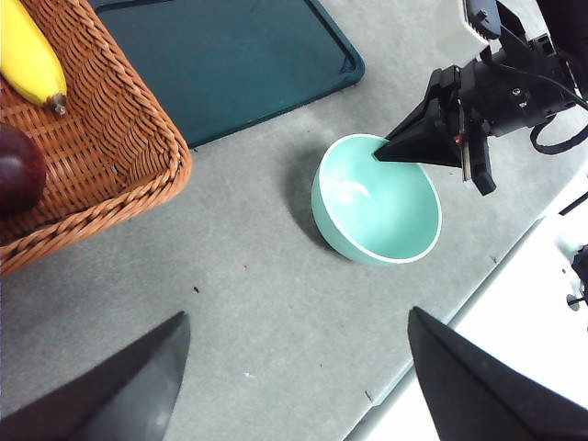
Q1. Which horizontal and vertical shift centers the end effector on the black tray near (212, 55) in mm? No need to be exact.
A1. Left by 86 mm, then up by 79 mm

Q2. To aim at the plum near (16, 171), where should the TCP go, across and up or down in mm? No need to be exact.
A2. Left by 161 mm, then up by 15 mm

Q3. Along the approach direction, how far is the wicker basket near (123, 139) past the fingertips in mm? No need to be exact.
A3. 199 mm

Q4. what correction lines the end effector up with the banana near (27, 50)? horizontal and vertical
In mm, please. No need to be exact.
A4. Left by 184 mm, then up by 81 mm

Q5. Please tell me if, in the camera image, the end effector must shift up or down to be aimed at the wicker basket near (123, 139).
A5. Up

Q6. Is the teal bowl near (377, 201) positioned less than 700 mm from the arm's fingertips?
A6. Yes

Q7. How far do the fingertips need to slide left or right to match up with the wicker basket near (123, 139) in mm? No need to be exact.
A7. Left by 129 mm

Q8. What is the remaining forward travel for the fingers to reach the black tray near (212, 55) in mm? No need to be exact.
A8. 330 mm

